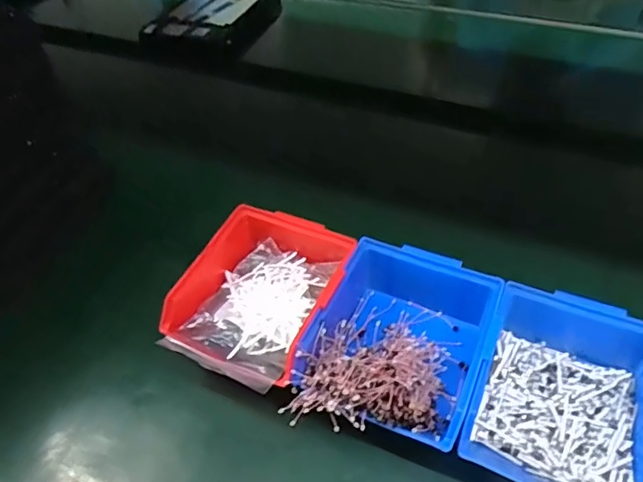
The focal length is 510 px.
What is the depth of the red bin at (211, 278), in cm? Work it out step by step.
Opposite edges: (290, 214), (209, 369)
Physical size ~ 15.0 cm
Size in the image = sqrt((290 - 209)**2 + (369 - 214)**2) = 175 px
Distance from the camera = focal length * physical size / size in the image = 510 * 15.0 / 175 = 43.7 cm
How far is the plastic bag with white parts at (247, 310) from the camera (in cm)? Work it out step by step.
Opposite edges: (272, 238), (204, 368)
Physical size ~ 12.4 cm
Size in the image = sqrt((272 - 204)**2 + (368 - 238)**2) = 147 px
Distance from the camera = focal length * physical size / size in the image = 510 * 12.4 / 147 = 43.0 cm
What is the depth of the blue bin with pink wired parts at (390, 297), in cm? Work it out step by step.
Opposite edges: (434, 254), (367, 420)
Physical size ~ 14.0 cm
Size in the image = sqrt((434 - 367)**2 + (420 - 254)**2) = 179 px
Distance from the camera = focal length * physical size / size in the image = 510 * 14.0 / 179 = 39.9 cm
